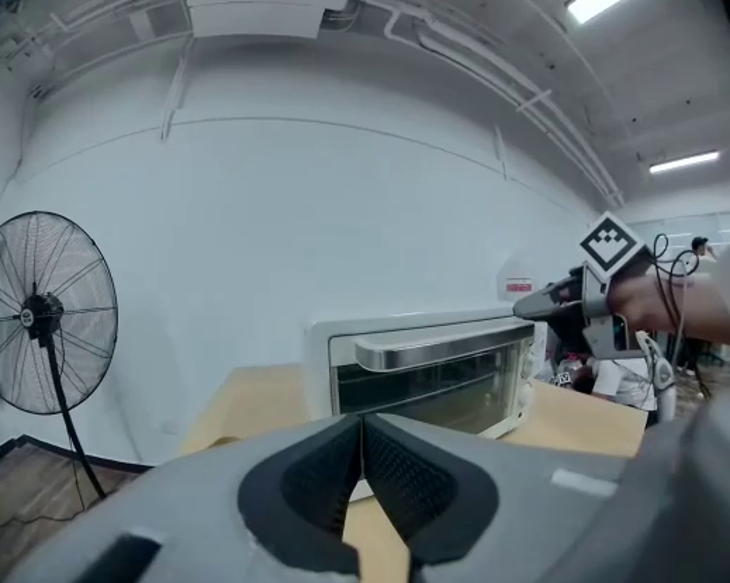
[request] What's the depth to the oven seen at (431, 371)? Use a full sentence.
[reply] From the viewpoint of this photo, the oven seen at (431, 371) is 0.287 m away.
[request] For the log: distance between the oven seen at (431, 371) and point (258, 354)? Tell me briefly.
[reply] Straight-line distance, the oven seen at (431, 371) to point (258, 354): 0.933 m.
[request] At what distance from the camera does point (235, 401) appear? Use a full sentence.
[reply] From where the picture was taken, point (235, 401) is about 0.527 m away.
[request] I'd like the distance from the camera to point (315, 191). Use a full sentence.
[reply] Looking through the camera, point (315, 191) is about 1.098 m away.
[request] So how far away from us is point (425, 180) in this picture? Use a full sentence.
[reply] Point (425, 180) has a depth from the camera of 1.347 m.
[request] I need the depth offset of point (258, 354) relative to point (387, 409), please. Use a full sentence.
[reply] The depth gap between point (387, 409) and the farther point (258, 354) is 0.690 m.
